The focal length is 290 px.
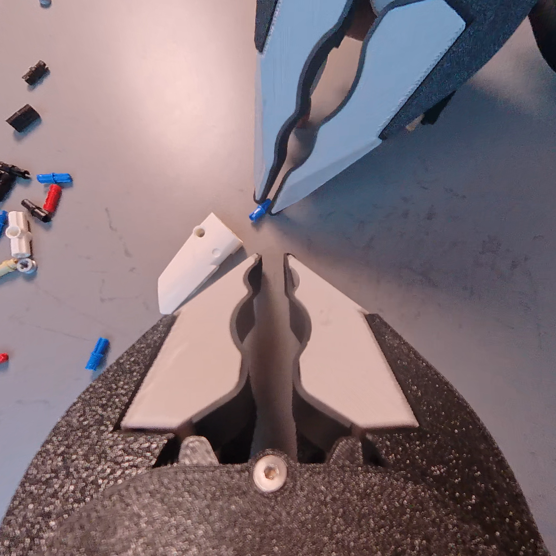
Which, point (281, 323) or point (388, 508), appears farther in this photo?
point (281, 323)

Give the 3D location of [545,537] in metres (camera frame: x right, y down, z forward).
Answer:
(0.122, 0.118, 0.126)

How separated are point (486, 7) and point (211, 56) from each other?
157 millimetres

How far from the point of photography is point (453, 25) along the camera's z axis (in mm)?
100

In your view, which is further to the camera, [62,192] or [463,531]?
[62,192]

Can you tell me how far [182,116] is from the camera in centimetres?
18.2

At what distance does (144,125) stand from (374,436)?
20.0 centimetres

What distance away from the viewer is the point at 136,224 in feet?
0.53

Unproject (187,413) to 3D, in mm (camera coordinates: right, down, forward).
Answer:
(-21, 31, 65)

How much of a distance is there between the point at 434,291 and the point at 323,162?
9.1 cm

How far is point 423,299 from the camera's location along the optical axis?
15.5 centimetres

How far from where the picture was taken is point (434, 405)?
67 mm

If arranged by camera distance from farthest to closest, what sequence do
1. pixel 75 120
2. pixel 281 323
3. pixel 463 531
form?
pixel 75 120 > pixel 281 323 > pixel 463 531

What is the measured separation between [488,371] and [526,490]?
0.180 feet

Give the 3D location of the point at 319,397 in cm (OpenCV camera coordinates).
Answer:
(1.0, 2.9, 6.9)

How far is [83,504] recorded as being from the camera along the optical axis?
5.0cm

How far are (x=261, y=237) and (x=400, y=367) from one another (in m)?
0.11

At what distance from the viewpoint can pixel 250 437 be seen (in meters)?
0.14

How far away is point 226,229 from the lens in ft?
0.48

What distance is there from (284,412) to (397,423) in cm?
8.6

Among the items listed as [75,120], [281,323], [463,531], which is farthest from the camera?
[75,120]

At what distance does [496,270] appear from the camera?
161mm
